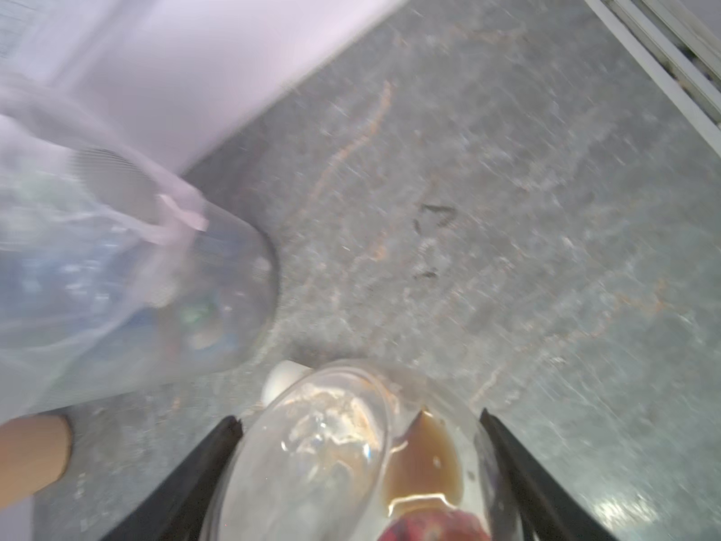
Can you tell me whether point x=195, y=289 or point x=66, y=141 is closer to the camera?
point x=66, y=141
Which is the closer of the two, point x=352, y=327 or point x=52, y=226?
point x=52, y=226
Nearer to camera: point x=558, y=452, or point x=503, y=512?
point x=503, y=512
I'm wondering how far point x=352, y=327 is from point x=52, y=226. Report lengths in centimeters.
around 27.4 centimetres
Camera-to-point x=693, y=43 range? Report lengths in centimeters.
around 30.6 centimetres
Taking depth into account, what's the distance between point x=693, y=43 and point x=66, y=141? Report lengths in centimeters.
around 55.4 centimetres
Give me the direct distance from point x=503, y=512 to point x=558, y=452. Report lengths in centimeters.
around 25.4 centimetres
